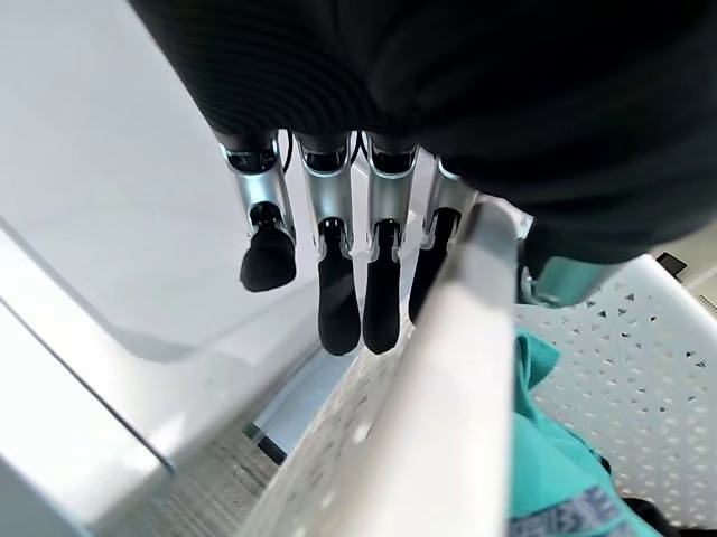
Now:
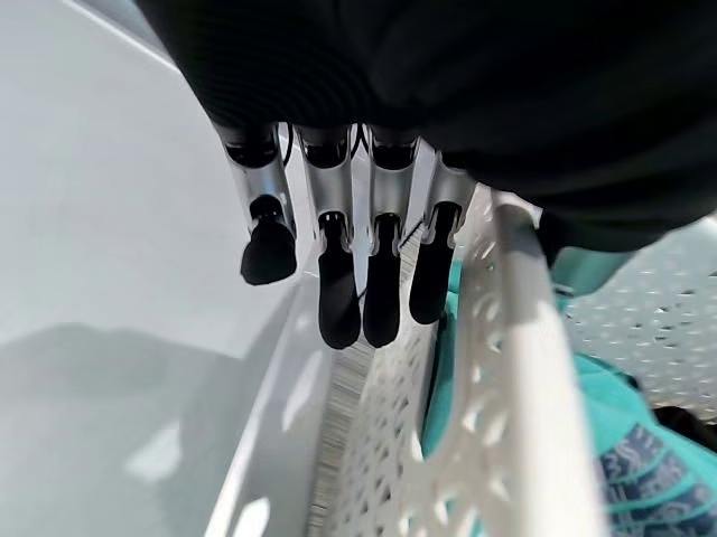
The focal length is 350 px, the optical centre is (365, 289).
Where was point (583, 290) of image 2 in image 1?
on the gripper
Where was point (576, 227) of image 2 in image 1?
on the gripper
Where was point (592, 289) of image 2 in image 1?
on the gripper
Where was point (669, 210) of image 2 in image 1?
on the gripper
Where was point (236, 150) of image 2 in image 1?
on the gripper
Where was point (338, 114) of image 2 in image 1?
on the gripper
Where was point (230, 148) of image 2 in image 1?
on the gripper
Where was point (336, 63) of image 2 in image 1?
on the gripper
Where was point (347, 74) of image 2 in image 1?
on the gripper
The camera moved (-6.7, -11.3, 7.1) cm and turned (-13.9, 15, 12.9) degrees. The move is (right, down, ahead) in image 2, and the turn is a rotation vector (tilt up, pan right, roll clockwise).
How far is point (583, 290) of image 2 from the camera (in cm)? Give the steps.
Same point in image 1: it moves with the camera, so can't triangulate
Depth ≈ 8.4 cm
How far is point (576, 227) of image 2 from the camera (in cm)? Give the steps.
Same point in image 1: it moves with the camera, so can't triangulate
Depth ≈ 7.0 cm
